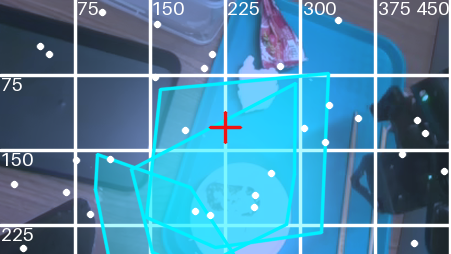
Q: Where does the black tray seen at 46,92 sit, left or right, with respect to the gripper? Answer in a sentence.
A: Relative to the end effector, the black tray seen at 46,92 falls on the left.
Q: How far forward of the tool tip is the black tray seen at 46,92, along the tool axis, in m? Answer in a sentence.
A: In the pointing direction, the distance still to close between the jaws and the black tray seen at 46,92 is 0.330 metres.
